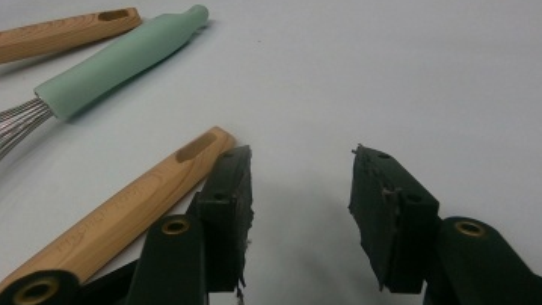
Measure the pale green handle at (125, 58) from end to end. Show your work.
True size ~ 12.3 cm
Edges: (49, 104), (206, 10)
Size in the image = sqrt((206 - 49)**2 + (104 - 10)**2) = 183 px
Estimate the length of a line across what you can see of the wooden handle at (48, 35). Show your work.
True size ~ 2.0 cm
Edges: (46, 23), (52, 51)
Size in the image = sqrt((52 - 46)**2 + (51 - 23)**2) = 29 px
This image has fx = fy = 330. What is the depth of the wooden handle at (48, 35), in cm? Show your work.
Distance = focal length * true size / size in the image = 330 * 2.0 / 29 = 22.8 cm
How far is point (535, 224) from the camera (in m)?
0.130
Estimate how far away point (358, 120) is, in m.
0.175
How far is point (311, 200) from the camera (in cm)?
14.9
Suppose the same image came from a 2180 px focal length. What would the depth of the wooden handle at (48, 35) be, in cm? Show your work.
Distance = focal length * true size / size in the image = 2180 * 2.0 / 29 = 150.3 cm
